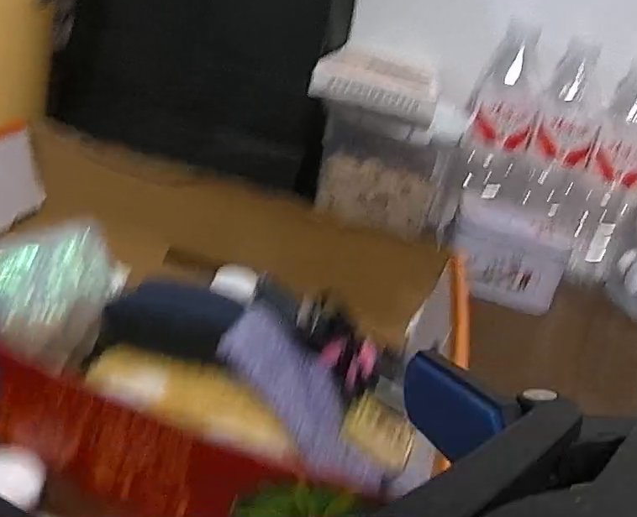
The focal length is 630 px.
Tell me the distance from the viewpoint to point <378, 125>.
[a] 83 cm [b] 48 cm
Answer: b
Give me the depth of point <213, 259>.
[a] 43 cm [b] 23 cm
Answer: a
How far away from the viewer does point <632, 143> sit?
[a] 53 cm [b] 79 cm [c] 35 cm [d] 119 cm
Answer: a
